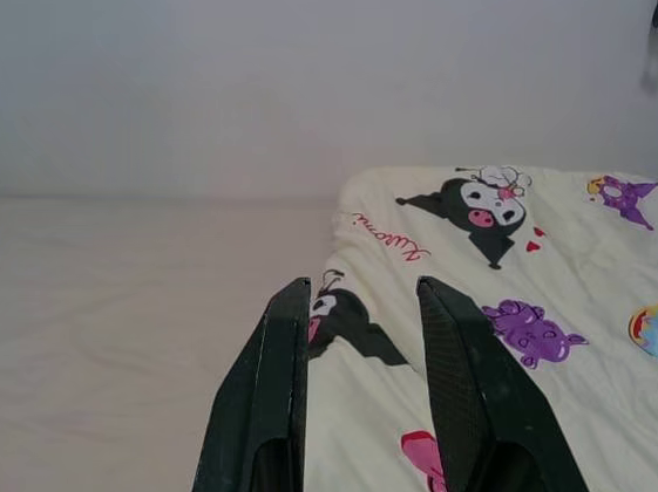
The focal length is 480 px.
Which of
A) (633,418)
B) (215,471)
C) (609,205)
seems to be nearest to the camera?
(215,471)

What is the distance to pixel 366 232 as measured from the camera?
744 millimetres

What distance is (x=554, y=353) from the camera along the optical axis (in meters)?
0.526

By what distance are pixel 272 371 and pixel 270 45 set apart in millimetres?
878

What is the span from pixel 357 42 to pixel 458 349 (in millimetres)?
849

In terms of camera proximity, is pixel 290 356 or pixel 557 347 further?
pixel 557 347

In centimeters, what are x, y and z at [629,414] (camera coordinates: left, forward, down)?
(-28.5, 45.6, 16.0)

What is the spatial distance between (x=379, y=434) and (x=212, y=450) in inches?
14.04

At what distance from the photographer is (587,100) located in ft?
2.727

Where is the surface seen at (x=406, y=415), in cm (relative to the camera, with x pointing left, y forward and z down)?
(-7.0, 43.3, 15.3)

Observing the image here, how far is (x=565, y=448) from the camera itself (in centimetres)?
6.7

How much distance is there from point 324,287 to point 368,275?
6.4cm

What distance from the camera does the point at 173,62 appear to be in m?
0.887

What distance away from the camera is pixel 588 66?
81.7 centimetres

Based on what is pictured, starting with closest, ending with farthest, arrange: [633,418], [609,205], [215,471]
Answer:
[215,471] → [633,418] → [609,205]

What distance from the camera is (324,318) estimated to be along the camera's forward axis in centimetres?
55.9

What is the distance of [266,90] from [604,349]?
692 millimetres

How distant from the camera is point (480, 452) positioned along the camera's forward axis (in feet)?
0.235

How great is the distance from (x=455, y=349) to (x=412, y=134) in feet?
2.789

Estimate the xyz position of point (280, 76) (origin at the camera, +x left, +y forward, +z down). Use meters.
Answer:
(0.091, 0.877, -0.319)

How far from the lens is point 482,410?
0.071 meters

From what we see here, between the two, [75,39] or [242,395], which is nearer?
[242,395]

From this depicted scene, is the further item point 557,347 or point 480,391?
point 557,347
